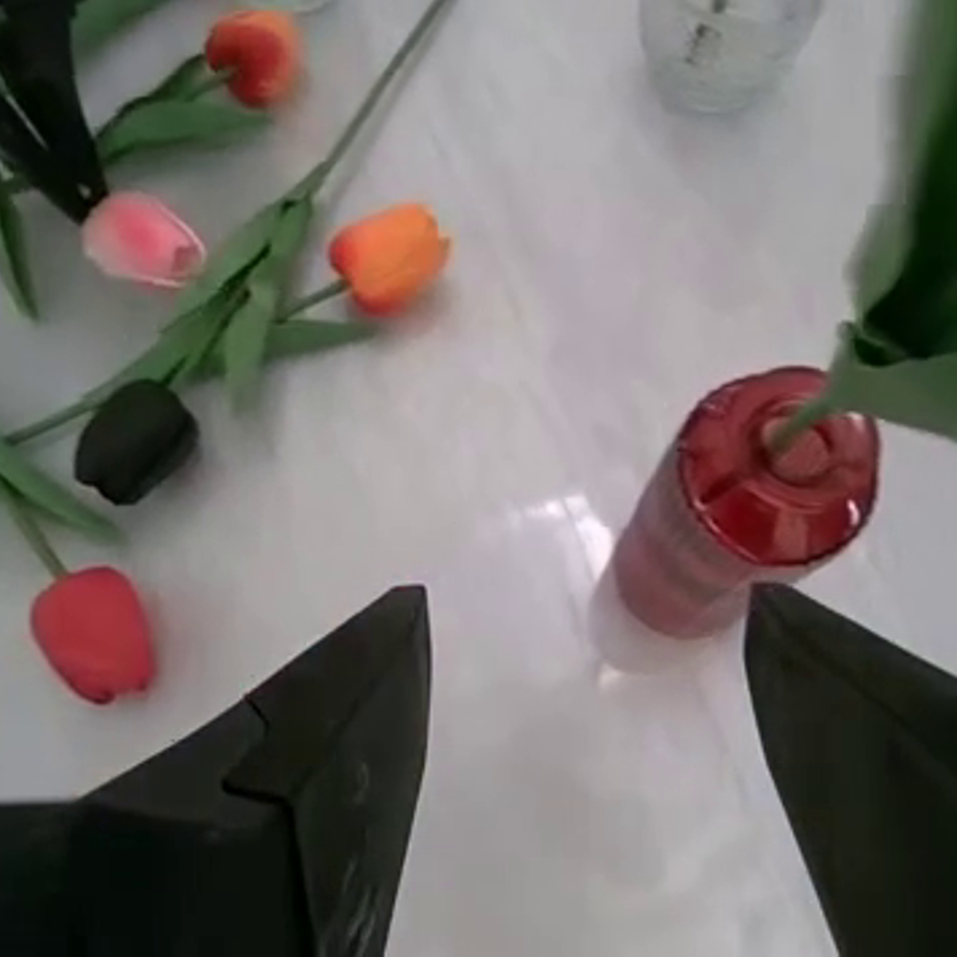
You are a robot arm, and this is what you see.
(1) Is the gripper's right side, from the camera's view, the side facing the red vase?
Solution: yes
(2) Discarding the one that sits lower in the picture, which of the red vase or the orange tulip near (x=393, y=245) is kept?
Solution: the orange tulip
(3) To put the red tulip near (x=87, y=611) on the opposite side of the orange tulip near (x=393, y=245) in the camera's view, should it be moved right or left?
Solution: right
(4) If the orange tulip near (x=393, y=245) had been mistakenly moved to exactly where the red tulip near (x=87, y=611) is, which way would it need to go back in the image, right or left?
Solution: right
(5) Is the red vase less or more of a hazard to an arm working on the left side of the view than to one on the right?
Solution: less
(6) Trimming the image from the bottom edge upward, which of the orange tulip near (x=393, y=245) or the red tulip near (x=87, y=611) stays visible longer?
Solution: the orange tulip
